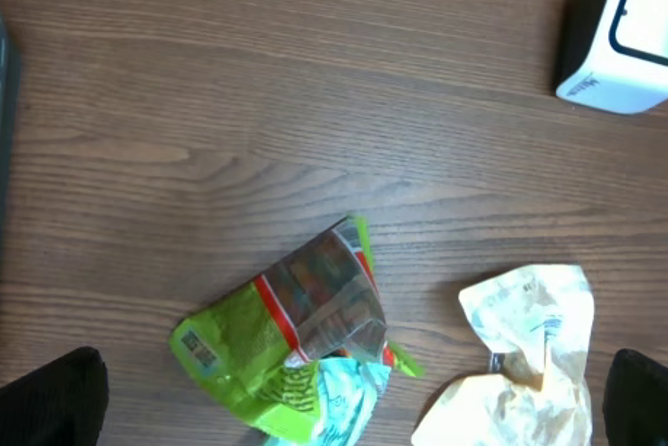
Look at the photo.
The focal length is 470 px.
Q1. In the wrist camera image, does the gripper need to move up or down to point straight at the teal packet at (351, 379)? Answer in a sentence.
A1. The gripper, to aim squarely at the teal packet at (351, 379), must move in the image down.

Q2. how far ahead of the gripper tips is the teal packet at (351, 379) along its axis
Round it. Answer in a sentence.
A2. Only counting the approach direction, the teal packet at (351, 379) is forward of the fingertip plane by 7 in.

